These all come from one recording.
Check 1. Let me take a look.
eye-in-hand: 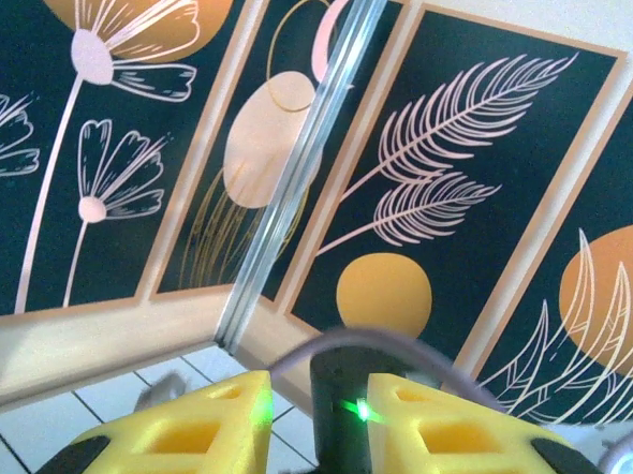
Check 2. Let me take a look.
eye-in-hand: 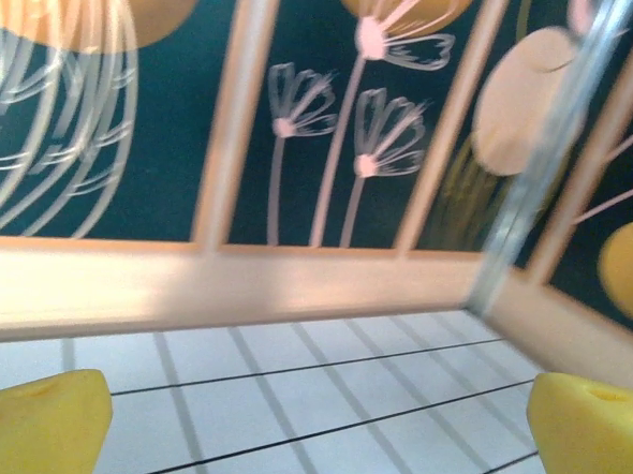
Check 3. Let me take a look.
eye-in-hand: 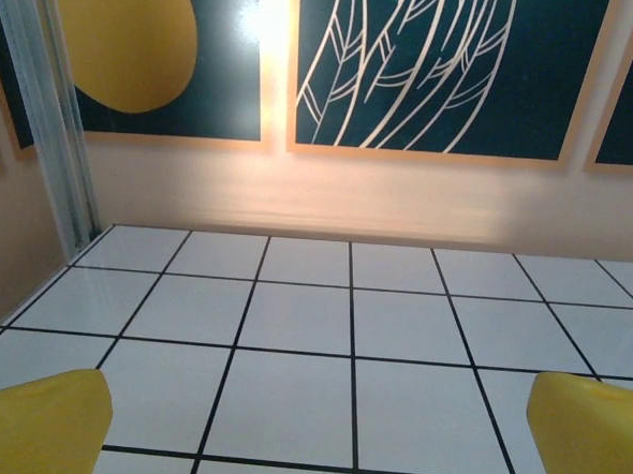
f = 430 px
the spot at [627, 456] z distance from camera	6.7 centimeters
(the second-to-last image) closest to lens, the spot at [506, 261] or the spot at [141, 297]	the spot at [141, 297]
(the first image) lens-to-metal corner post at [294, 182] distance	82.3 centimeters
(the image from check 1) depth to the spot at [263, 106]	68.2 centimeters
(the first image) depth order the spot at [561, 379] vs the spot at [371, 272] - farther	the spot at [371, 272]
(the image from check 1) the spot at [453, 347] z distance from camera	71.6 centimeters
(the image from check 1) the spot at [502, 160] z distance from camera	68.5 centimeters
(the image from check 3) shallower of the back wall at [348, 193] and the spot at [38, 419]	the spot at [38, 419]
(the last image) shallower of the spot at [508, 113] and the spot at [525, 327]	the spot at [525, 327]
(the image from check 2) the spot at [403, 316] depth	75.9 centimeters
